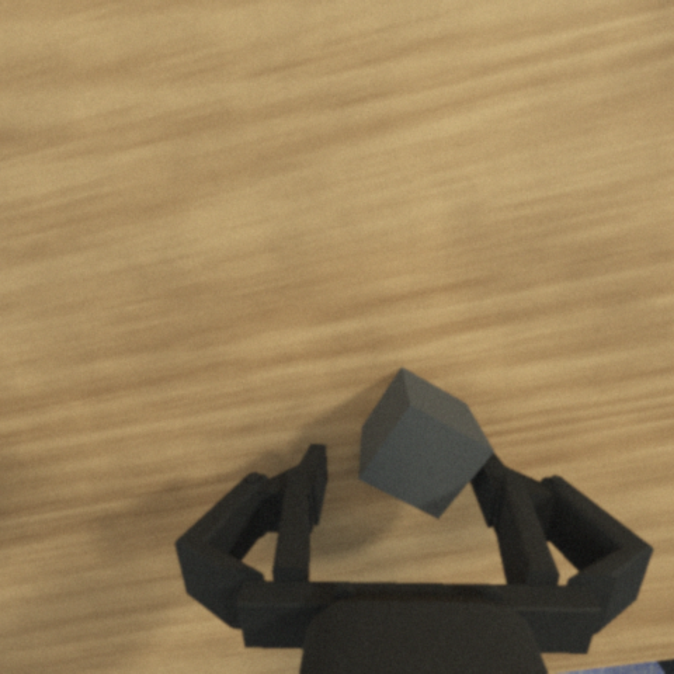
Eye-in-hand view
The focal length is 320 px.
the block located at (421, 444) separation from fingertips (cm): 2.7
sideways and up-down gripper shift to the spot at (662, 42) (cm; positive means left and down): [-8.7, -15.4]
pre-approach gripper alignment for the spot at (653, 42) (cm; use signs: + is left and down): [-8.4, -15.4]
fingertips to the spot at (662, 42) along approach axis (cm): 2.2
